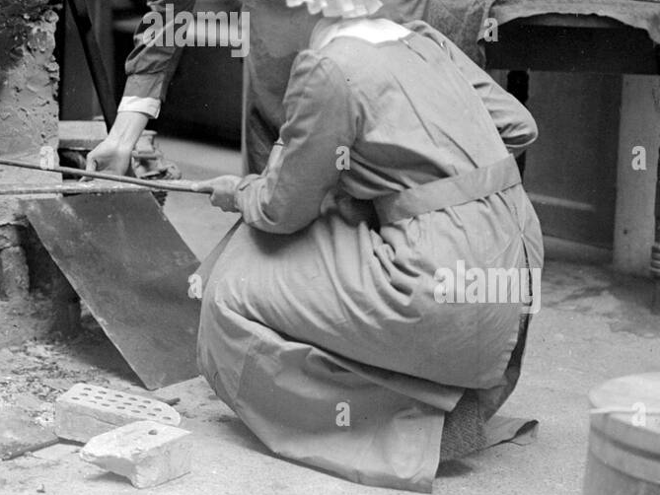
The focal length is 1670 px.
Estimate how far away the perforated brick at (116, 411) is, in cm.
387.9
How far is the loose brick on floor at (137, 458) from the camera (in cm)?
361.3
